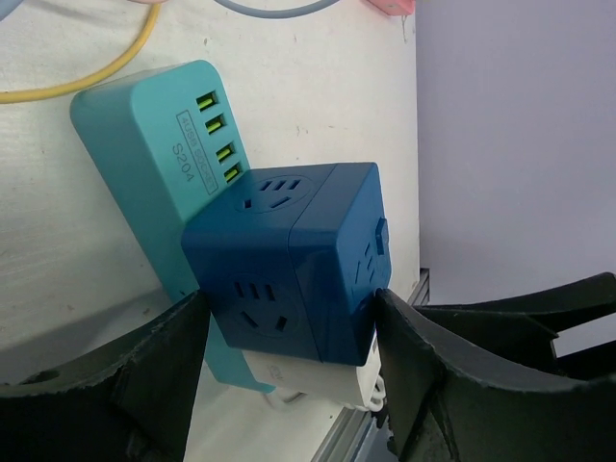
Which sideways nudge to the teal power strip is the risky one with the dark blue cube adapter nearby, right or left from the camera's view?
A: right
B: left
A
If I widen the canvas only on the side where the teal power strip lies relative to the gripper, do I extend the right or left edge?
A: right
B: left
B
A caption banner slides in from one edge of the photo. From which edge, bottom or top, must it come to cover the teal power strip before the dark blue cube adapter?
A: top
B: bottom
A
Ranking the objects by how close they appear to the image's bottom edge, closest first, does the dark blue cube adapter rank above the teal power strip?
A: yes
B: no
A
